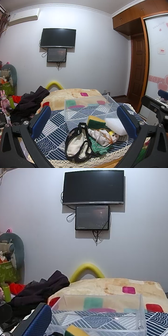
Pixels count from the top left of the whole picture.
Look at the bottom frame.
Q1. in the picture how much farther away point 43,235 is than point 103,324
Tell me briefly.
A1. by 1.48 m

Q2. At what distance from the camera does point 132,277 appear? Tell me briefly.
A2. Roughly 1.72 m.

Q3. Okay, point 14,181 versus point 99,208: which one's closer to the camera? Answer in a sentence.
A3. Point 99,208 is closer to the camera.

